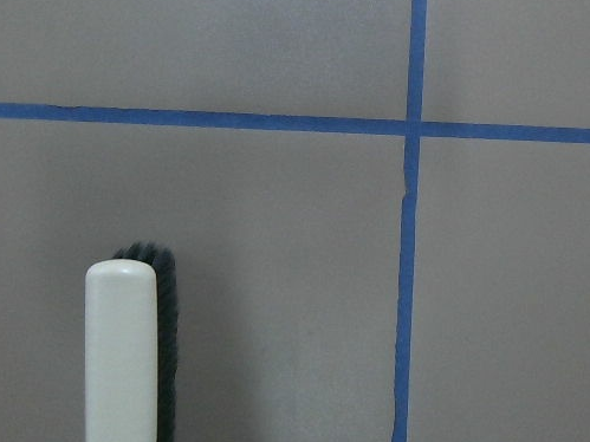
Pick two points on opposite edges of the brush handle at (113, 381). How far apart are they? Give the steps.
Physical size: about 3.8 cm
Edges: (85, 381), (156, 381)
Apparent size = 156 - 85 = 71 px
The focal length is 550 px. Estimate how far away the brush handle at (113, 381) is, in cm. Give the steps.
Depth = focal length * physical size / apparent size = 550 * 3.8 / 71 = 29.4 cm
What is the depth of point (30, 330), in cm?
35.7
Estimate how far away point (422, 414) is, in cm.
36.8
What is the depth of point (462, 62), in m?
0.362
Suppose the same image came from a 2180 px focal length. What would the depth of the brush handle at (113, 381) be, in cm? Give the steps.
Depth = focal length * physical size / apparent size = 2180 * 3.8 / 71 = 116.7 cm
